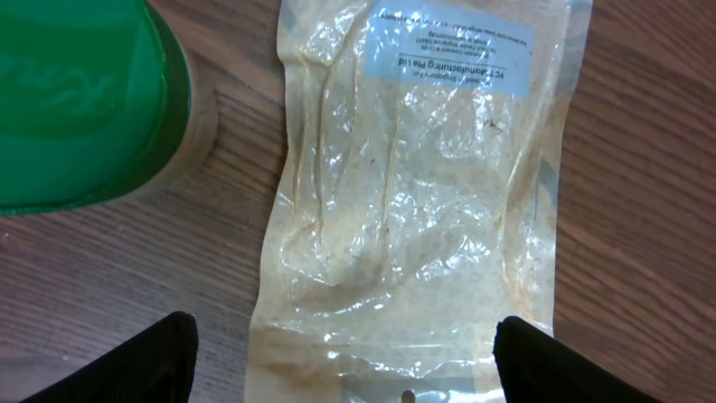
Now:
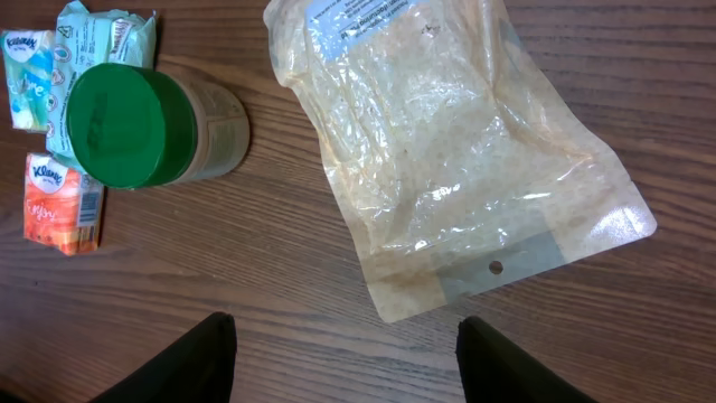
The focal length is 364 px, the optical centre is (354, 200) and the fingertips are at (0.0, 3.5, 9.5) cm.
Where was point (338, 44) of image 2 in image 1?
[389, 66]
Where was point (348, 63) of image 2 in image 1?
[384, 94]
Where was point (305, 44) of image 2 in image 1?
[348, 34]
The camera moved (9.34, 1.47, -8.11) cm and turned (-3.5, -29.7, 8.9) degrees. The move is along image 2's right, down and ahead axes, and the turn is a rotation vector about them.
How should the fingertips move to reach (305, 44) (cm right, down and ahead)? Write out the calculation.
In image 1: (348, 34)
Lens distortion: small
With the camera's turn undone = (348, 34) rotated by (3.5, 29.7, -8.9) degrees = (522, -29)
Parallax in x = 522 - 305 = 217 px
Pixels from centre = 522 - 354 = 168 px
Depth = (focal length * move right - pixels from centre * move ahead) / parallax = (364 * 9.34 - 168 * (-8.11)) / 217 = (3399.76 - (-1362.48)) / 217 = 4762.24 / 217 = 21.9 cm
Right of the camera = (x - centre x) * depth / focal length = (305 - 354) * 21.9 / 364 = -2.9 cm
Down from the camera = (y - centre y) * depth / focal length = (44 - 200) * 21.9 / 364 = -9.4 cm
From the fingertips = (right, down, depth) - fingertips = (-2.9, -9.4, 21.9) - (0.0, 3.5, 9.5) = (-2.9, -12.9, 12.4) cm
Between the fingers? no
